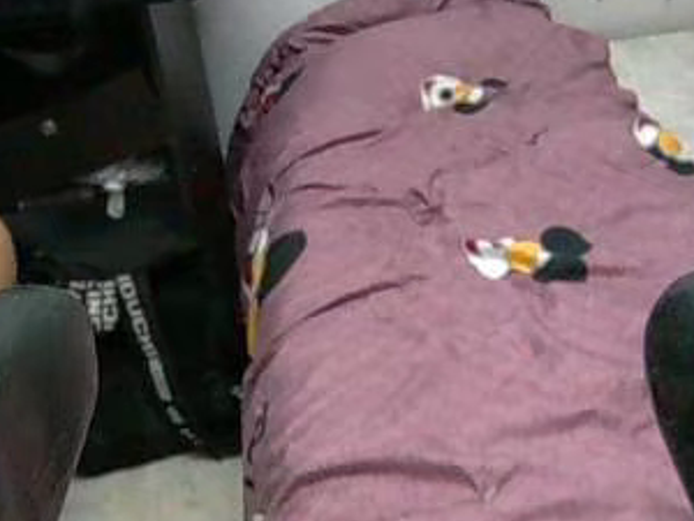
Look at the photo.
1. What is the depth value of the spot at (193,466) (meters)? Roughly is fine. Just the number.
1.28
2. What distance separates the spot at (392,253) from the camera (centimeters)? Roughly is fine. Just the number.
95
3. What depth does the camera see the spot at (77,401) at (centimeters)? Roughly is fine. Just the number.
10
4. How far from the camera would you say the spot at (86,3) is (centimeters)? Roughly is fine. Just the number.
111
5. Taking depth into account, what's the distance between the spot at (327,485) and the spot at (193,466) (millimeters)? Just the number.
658
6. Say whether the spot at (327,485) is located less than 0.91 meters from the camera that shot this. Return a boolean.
true
